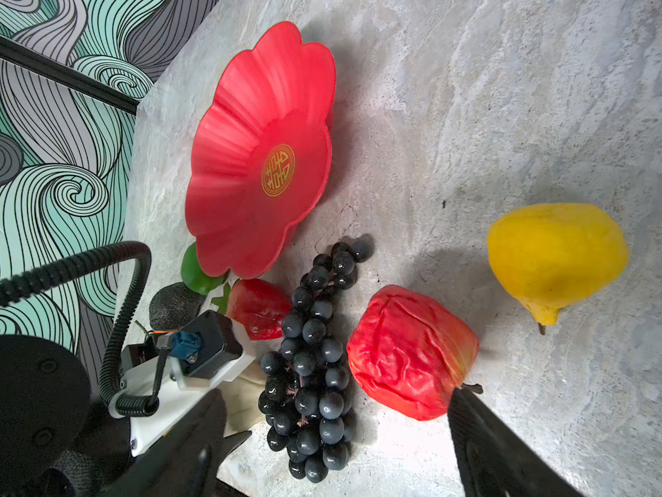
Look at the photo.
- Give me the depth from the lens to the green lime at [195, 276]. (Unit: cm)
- 34.8 centimeters
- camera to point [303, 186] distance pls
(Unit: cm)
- 29.9 centimeters
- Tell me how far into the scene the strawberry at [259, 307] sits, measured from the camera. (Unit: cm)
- 26.8 centimeters
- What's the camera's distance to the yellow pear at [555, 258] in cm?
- 12.1 centimeters
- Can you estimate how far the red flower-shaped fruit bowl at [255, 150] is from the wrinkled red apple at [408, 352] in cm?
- 31.4 centimeters
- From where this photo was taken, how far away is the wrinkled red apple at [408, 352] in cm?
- 14.5 centimeters
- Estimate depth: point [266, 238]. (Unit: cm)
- 31.2 centimeters
